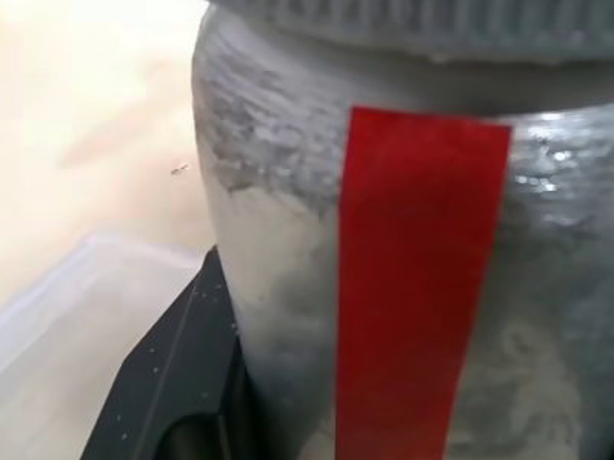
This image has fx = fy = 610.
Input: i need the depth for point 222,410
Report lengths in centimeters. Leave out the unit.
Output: 6.1
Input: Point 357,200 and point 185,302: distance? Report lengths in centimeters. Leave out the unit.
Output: 3.0
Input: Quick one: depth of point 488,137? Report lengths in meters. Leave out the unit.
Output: 0.050
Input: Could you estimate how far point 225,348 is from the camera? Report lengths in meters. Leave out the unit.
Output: 0.067
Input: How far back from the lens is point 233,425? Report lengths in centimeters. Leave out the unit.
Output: 6.3
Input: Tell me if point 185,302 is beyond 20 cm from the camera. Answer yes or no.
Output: no
